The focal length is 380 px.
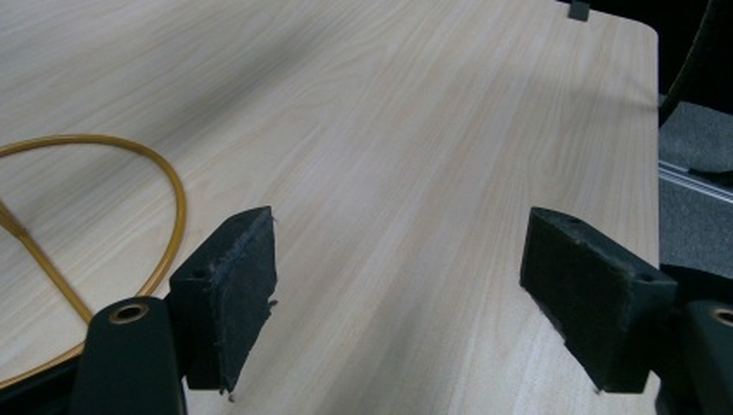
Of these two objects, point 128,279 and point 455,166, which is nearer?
point 128,279

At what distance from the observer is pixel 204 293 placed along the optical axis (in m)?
0.067

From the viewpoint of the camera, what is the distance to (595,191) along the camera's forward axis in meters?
0.248

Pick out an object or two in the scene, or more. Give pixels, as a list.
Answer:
- orange cord [177, 236]

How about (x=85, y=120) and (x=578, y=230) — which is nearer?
(x=578, y=230)

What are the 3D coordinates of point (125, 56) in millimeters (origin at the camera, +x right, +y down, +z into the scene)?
(-200, -126, 308)

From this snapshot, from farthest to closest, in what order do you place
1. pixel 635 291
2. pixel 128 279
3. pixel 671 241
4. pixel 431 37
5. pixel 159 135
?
pixel 671 241
pixel 431 37
pixel 159 135
pixel 128 279
pixel 635 291

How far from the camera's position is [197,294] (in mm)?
67

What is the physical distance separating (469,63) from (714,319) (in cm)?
31.8

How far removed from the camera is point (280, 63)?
0.318 meters

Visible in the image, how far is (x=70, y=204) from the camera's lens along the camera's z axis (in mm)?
212

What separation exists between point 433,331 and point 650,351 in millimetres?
118

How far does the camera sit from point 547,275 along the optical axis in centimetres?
9.1

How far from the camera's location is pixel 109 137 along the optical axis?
242 mm

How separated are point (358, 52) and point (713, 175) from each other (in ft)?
4.999

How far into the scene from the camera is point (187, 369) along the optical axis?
0.231 feet

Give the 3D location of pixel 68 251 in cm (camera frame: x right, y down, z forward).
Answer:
(-15.5, 2.3, 19.4)

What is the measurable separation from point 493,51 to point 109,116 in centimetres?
32.7
